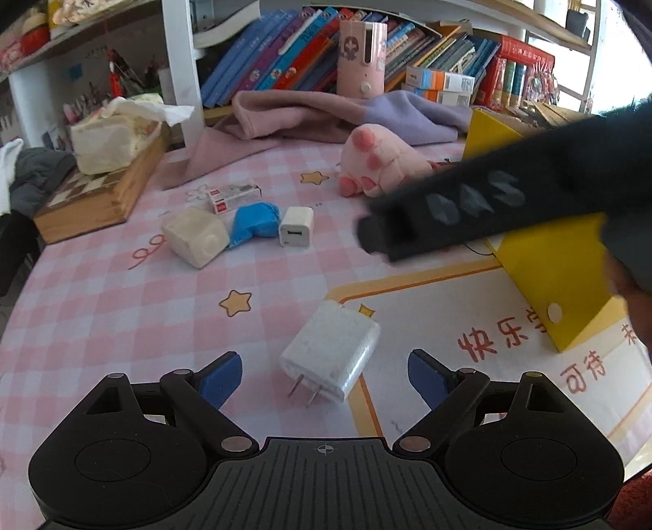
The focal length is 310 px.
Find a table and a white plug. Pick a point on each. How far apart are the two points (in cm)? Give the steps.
Table: at (122, 310), depth ≈ 21.7 cm
White plug: at (332, 355), depth ≈ 16.8 cm
Offset across the image ≈ 17.9 cm
Depth offset = 21.7 − 16.8 = 4.9 cm
Straight-line distance = √(offset across the image² + depth offset²) = √(17.9² + 4.9²) = 18.6 cm
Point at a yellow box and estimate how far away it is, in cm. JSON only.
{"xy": [558, 277], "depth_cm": 18.9}
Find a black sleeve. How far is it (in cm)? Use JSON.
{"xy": [509, 204], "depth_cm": 4.9}
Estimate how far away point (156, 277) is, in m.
0.243
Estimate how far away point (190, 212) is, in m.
0.259
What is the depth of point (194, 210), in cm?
26.1
